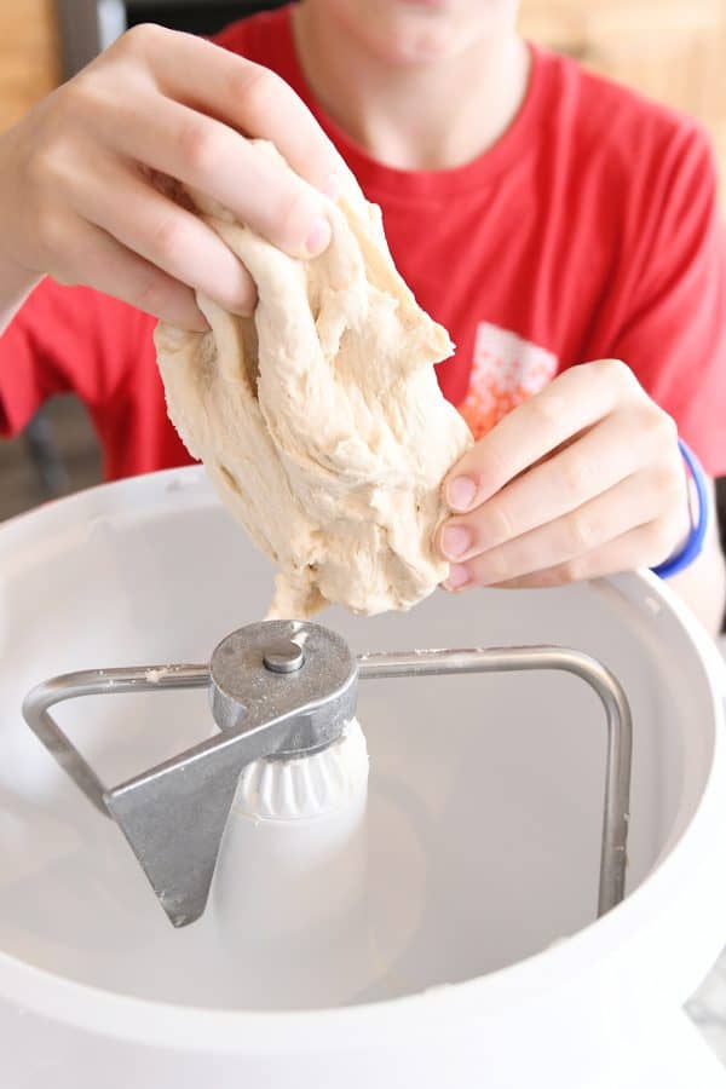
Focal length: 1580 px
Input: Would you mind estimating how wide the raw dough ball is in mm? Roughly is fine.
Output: Approximately 84 mm.
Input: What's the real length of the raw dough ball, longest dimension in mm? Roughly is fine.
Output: 156 mm, roughly.
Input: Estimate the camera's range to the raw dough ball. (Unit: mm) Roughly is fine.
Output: Estimated at 500 mm.
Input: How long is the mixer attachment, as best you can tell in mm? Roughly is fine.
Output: around 182 mm
